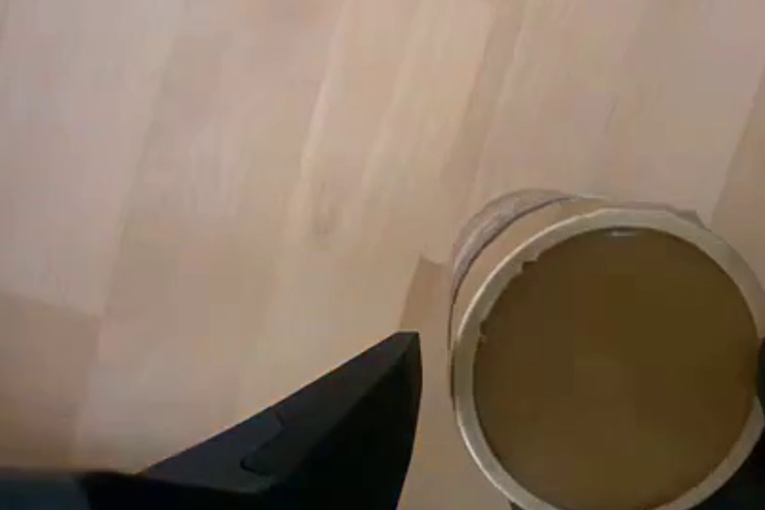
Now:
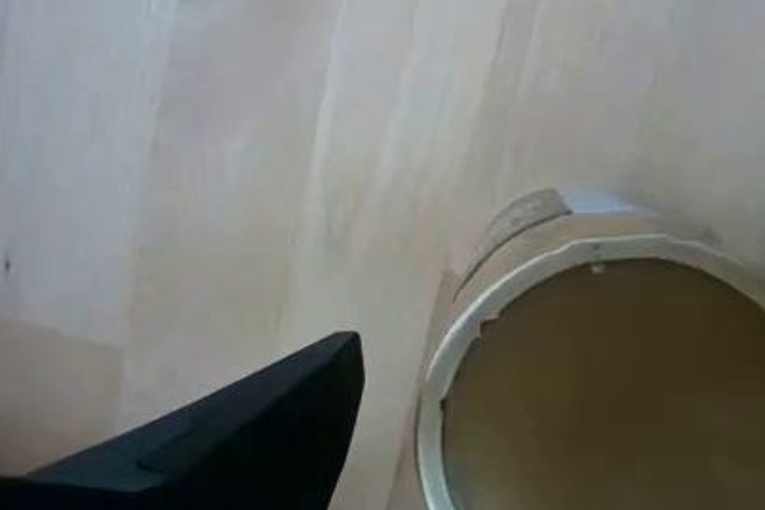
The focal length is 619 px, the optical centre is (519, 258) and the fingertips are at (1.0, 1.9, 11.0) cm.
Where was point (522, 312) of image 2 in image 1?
[553, 262]
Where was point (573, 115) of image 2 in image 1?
[547, 125]
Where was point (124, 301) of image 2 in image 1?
[105, 273]
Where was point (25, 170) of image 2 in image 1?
[15, 142]
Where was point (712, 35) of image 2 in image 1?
[668, 63]
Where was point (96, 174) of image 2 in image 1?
[88, 150]
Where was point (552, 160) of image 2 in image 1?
[528, 164]
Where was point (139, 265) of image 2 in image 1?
[125, 240]
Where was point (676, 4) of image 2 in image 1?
[638, 35]
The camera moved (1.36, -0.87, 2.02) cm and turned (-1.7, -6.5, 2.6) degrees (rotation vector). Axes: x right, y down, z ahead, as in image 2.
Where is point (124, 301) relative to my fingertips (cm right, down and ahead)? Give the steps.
Match in image 1: (105, 273)
Lens distortion: small
Without the rotation = (105, 273) rotated by (1.7, 6.5, -2.6) degrees = (201, 270)
Shift in x = 201 - 124 = 77 px
Pixels from centre = 201 - 519 = -318 px
Depth = (focal length · move right - pixels from centre · move ahead) / shift = (619 · 1.36 - (-318) · 2.02) / 77 = (841.84 - (-642.36)) / 77 = 1484.2 / 77 = 19.3 cm
Right of the camera ≈ -12.5 cm
Down from the camera ≈ 1.4 cm
From the fingertips = (right, down, depth) - fingertips = (-12.5, 1.4, 19.3) - (1.0, 1.9, 11.0) = (-13.5, -0.5, 8.3) cm
Between the fingers? no
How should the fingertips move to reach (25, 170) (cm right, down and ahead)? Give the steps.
Match in image 1: (15, 142)
Lens distortion: small
Without the rotation = (15, 142) rotated by (1.7, 6.5, -2.6) degrees = (116, 153)
Shift in x = 116 - 25 = 91 px
Pixels from centre = 116 - 519 = -403 px
Depth = (focal length · move right - pixels from centre · move ahead) / shift = (619 · 1.36 - (-403) · 2.02) / 91 = (841.84 - (-814.06)) / 91 = 1655.9 / 91 = 18.2 cm
Right of the camera ≈ -14.7 cm
Down from the camera ≈ -2.6 cm
From the fingertips = (right, down, depth) - fingertips = (-14.7, -2.6, 18.2) - (1.0, 1.9, 11.0) = (-15.7, -4.5, 7.2) cm
Between the fingers? no
